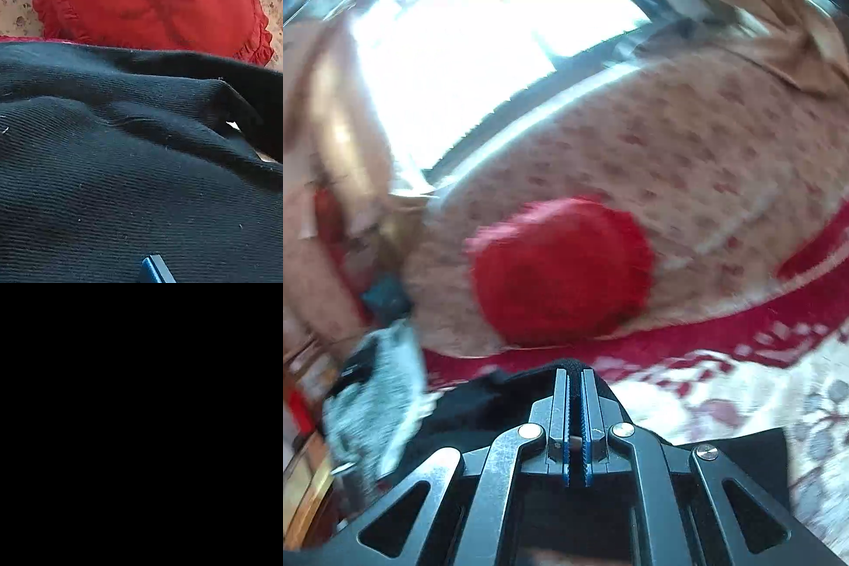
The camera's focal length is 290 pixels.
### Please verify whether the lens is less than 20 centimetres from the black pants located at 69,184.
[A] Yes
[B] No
A

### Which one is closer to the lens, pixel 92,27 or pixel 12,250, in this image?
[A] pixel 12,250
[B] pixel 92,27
A

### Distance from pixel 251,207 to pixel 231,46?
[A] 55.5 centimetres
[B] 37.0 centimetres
B

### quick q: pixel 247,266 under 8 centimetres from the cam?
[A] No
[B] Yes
A

